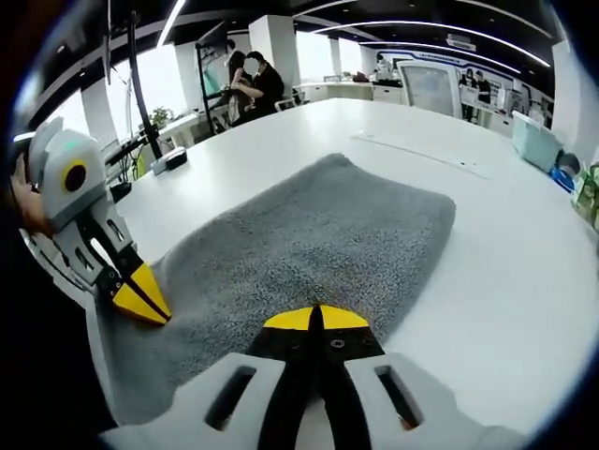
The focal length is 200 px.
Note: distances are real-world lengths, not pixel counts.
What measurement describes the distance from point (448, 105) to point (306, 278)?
1082mm

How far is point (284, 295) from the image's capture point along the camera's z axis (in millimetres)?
124

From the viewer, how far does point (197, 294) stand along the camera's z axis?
128mm

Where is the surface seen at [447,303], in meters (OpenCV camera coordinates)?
(0.101, 0.063, 0.110)

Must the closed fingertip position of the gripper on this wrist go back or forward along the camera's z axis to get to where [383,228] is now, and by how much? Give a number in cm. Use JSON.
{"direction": "forward", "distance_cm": 3.0}

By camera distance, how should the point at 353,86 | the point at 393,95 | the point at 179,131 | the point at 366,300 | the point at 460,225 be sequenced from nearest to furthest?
the point at 366,300 → the point at 460,225 → the point at 179,131 → the point at 393,95 → the point at 353,86

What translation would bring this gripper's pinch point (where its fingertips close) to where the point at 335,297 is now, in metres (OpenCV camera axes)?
(0.004, -0.005, -0.009)

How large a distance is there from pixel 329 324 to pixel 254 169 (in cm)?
27.4

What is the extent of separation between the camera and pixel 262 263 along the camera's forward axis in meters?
0.146

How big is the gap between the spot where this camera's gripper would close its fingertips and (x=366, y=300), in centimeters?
2.8

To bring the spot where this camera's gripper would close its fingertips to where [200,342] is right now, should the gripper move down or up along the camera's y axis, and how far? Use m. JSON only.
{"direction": "down", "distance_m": 0.027}

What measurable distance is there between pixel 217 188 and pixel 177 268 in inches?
6.15

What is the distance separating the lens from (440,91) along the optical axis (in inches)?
26.96

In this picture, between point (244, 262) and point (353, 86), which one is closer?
point (244, 262)

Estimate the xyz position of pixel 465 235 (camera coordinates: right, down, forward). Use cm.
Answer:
(15.5, 1.8, 15.4)

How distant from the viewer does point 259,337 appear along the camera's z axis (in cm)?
7.3

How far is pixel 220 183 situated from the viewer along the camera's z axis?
0.938 feet

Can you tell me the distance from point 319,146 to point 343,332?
0.328 metres

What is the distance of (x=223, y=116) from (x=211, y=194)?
79.15 inches

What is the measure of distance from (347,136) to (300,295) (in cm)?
35.6

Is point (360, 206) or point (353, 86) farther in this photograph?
point (353, 86)

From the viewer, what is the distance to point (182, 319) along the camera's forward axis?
11.1 cm

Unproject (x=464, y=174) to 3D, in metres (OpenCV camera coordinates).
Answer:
(0.246, -0.069, 0.241)

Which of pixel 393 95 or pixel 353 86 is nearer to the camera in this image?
pixel 393 95

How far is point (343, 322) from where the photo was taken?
0.291 ft

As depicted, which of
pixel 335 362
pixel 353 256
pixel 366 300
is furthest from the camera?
pixel 353 256

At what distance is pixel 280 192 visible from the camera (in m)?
0.213
